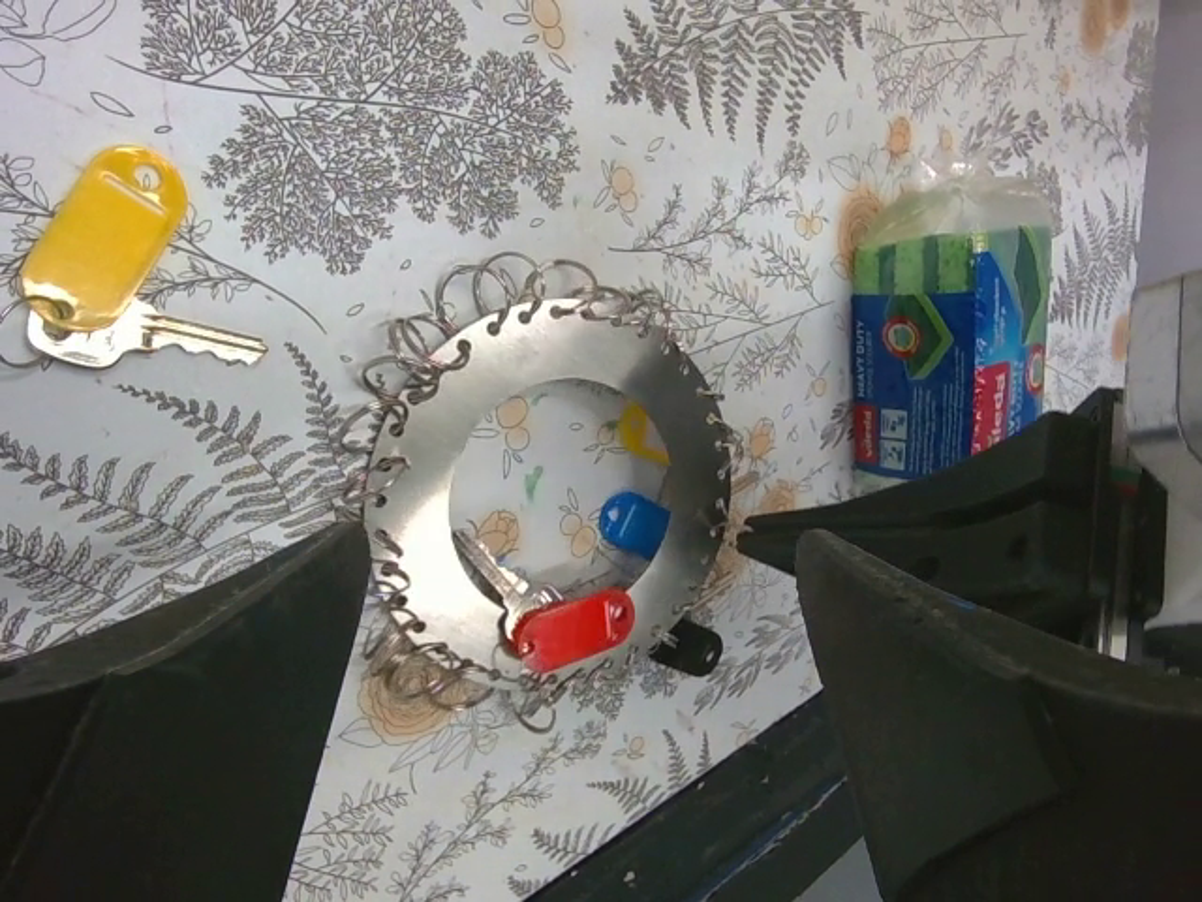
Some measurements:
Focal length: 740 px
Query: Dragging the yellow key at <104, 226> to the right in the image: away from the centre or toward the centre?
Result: toward the centre
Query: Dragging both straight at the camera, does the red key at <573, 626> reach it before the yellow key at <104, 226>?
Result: no
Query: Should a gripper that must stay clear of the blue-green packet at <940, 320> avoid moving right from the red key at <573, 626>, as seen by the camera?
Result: yes
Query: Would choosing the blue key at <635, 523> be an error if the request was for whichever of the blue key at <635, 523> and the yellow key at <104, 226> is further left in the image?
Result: yes
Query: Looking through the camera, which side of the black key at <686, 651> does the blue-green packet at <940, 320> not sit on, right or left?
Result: left
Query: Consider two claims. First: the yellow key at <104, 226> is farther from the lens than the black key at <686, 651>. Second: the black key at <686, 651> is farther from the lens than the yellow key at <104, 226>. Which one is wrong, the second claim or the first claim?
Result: the first claim
